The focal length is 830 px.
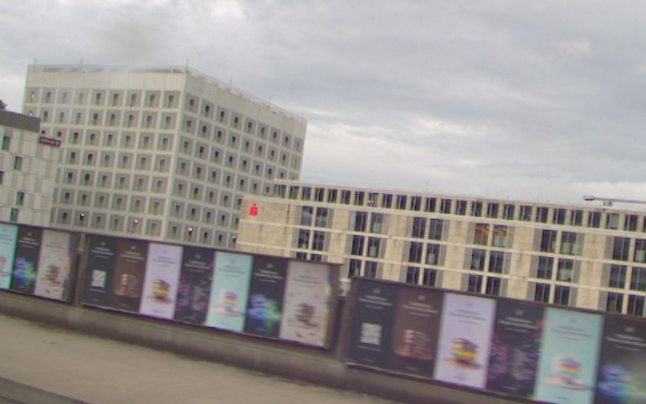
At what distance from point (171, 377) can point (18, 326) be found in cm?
326

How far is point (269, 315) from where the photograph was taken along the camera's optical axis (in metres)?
9.17

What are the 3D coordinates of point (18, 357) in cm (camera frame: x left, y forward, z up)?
(298, 814, -146)

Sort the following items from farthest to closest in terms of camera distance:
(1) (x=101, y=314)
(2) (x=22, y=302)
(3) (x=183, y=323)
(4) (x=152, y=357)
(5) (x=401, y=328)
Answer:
(2) (x=22, y=302) → (1) (x=101, y=314) → (3) (x=183, y=323) → (4) (x=152, y=357) → (5) (x=401, y=328)

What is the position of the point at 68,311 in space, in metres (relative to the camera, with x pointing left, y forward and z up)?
(3.35, 10.87, -1.37)

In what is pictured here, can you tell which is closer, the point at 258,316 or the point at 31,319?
the point at 258,316

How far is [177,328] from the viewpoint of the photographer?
989cm

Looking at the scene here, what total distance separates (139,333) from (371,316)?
324 cm

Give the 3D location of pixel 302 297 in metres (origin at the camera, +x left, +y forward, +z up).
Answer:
(0.26, 8.97, -1.00)

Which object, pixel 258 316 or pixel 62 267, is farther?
pixel 62 267

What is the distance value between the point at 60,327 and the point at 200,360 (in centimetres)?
242

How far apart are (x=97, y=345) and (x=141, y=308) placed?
0.70m

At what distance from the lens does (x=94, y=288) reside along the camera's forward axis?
10559mm

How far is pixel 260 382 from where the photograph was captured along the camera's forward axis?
8.39 m

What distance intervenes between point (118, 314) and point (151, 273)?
2.51 ft

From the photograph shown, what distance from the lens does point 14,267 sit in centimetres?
1139

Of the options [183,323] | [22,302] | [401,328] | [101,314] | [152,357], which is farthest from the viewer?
[22,302]

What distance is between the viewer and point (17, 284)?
11.4m

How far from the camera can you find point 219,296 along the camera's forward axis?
9.59 meters

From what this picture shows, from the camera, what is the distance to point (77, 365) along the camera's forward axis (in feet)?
26.6

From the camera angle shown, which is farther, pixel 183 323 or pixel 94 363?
pixel 183 323

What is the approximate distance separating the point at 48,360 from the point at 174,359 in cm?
146

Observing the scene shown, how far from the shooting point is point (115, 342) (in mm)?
10108
